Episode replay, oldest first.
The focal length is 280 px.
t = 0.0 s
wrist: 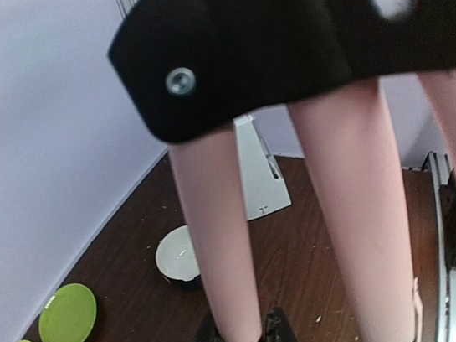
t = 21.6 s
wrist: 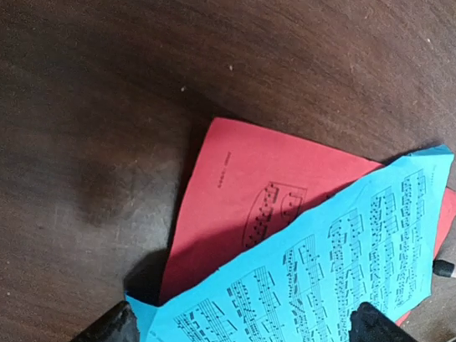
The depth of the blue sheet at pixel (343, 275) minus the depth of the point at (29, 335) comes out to 6.9 cm.
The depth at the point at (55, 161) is 12.0 cm.
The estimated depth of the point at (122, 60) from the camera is 11.8 cm.
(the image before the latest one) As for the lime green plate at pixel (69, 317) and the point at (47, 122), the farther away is the point at (47, 122).
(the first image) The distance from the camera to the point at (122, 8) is 62.7 cm.
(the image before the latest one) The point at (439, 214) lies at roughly 42.6 cm from the camera.
